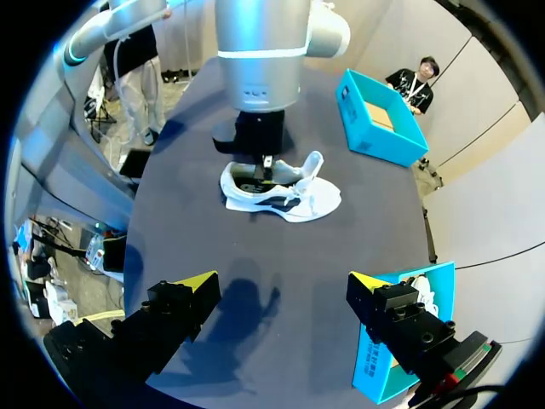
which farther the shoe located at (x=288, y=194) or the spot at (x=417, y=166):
The spot at (x=417, y=166).
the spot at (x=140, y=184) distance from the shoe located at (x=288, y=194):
42 cm.
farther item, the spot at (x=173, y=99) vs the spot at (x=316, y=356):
The spot at (x=173, y=99).
